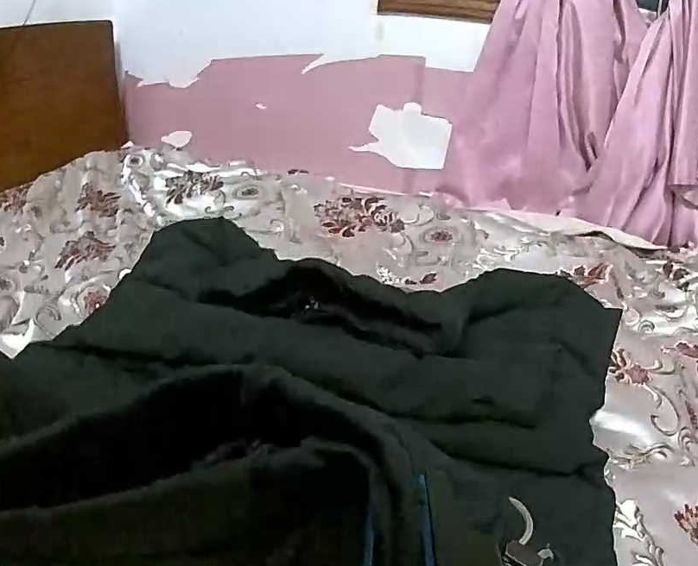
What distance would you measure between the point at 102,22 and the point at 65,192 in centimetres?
61.4

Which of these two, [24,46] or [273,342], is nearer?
[273,342]

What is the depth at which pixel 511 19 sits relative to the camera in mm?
1094

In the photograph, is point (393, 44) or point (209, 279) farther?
point (393, 44)

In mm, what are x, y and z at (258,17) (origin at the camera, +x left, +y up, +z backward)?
(262, 756, -1356)

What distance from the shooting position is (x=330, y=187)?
3.831ft

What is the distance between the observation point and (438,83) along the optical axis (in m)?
1.25

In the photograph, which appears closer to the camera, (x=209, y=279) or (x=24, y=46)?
(x=209, y=279)

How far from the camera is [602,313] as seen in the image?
48.8 centimetres

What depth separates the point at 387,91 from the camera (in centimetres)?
130.5

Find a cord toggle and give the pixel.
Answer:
[524, 552]

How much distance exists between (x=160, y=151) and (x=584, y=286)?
3.758ft

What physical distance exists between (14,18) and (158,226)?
81.1cm

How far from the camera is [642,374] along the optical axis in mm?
518

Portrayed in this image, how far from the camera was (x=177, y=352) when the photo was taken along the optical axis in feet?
1.41

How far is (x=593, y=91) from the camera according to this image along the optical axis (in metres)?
1.04

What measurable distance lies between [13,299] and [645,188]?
1314 mm

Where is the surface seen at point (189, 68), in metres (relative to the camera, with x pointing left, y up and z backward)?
(0.492, 0.669, -1.491)
